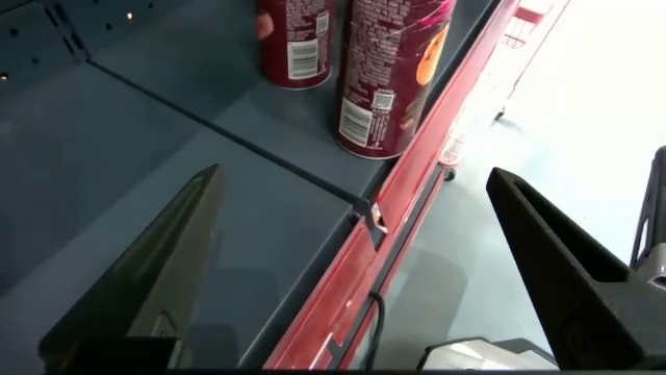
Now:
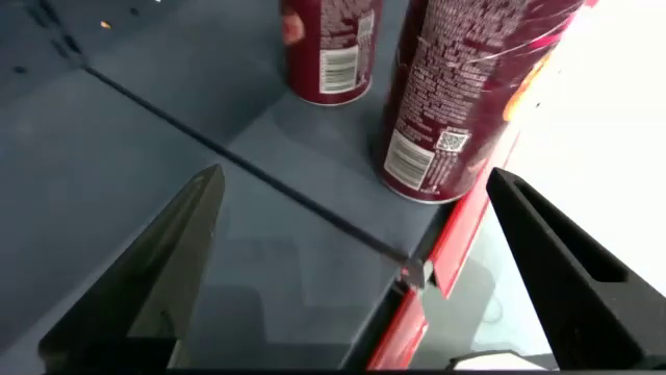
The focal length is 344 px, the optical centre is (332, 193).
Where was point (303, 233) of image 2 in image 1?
[275, 183]
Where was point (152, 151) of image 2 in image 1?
[149, 126]
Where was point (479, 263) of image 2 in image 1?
[454, 260]
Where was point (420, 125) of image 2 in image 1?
[360, 89]
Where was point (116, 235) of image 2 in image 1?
[121, 188]
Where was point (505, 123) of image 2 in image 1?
[421, 87]
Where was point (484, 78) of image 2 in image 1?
[396, 48]
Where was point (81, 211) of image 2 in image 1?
[92, 171]
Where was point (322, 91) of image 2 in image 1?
[290, 76]
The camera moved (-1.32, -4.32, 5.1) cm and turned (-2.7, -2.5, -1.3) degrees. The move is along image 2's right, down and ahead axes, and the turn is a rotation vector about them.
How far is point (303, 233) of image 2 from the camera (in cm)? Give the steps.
In image 1: (275, 183)
Lens distortion: small
Corrected for the turn = (275, 183) rotated by (2.7, 2.5, 1.3) degrees = (291, 166)
Shift in y = 166 - 233 = -67 px
Pixels from centre = 166 - 193 = -27 px
Depth = (focal length * move down - pixels from centre * move ahead) / shift = (344 * (-4.32) - (-27) * 5.1) / (-67) = (-1486.08 - (-137.7)) / (-67) = -1348.38 / (-67) = 20.1 cm
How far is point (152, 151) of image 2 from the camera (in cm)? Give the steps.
In image 1: (149, 126)
Lens distortion: small
Corrected for the turn = (149, 126) rotated by (2.7, 2.5, 1.3) degrees = (168, 107)
Shift in y = 107 - 151 = -44 px
Pixels from centre = 107 - 193 = -86 px
Depth = (focal length * move down - pixels from centre * move ahead) / shift = (344 * (-4.32) - (-86) * 5.1) / (-44) = (-1486.08 - (-438.6)) / (-44) = -1047.48 / (-44) = 23.8 cm
